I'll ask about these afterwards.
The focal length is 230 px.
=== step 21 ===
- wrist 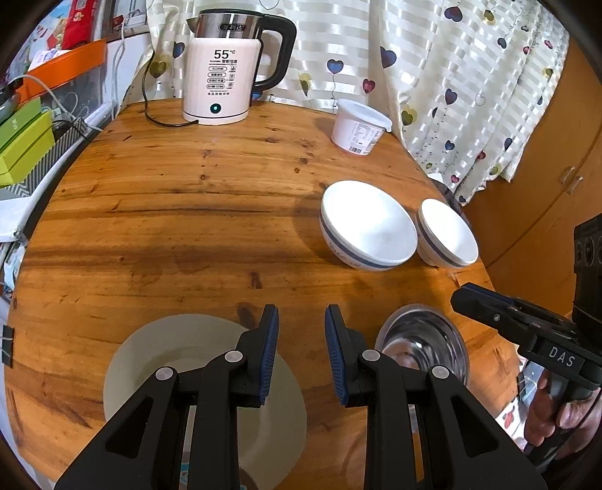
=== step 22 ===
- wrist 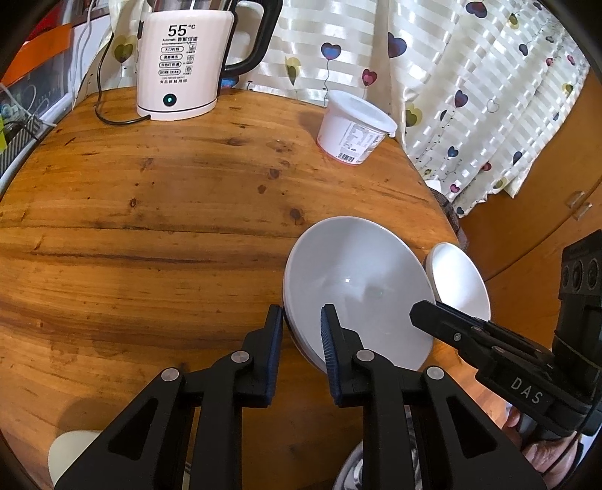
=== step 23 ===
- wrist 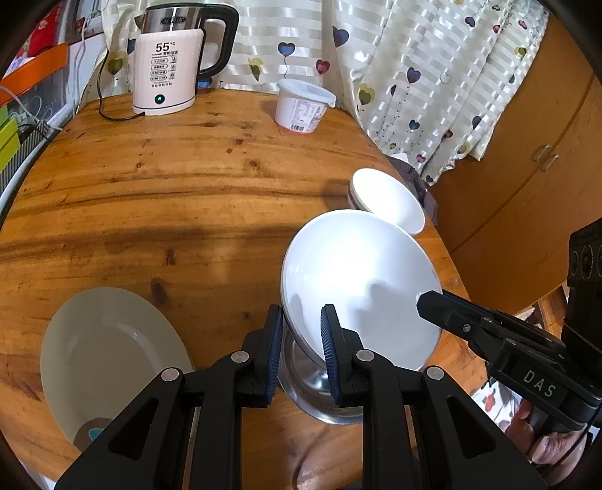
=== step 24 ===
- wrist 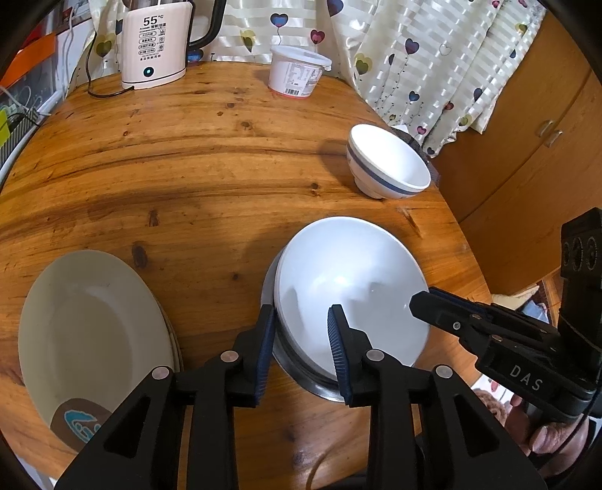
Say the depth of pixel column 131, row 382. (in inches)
3.9 inches
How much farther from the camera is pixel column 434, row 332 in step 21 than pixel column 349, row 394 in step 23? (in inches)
5.8 inches
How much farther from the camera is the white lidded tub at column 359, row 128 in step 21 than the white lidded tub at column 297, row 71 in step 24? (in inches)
2.5 inches
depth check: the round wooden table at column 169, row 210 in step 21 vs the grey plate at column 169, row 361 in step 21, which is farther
the round wooden table
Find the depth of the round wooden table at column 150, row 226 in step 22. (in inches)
7.1 inches
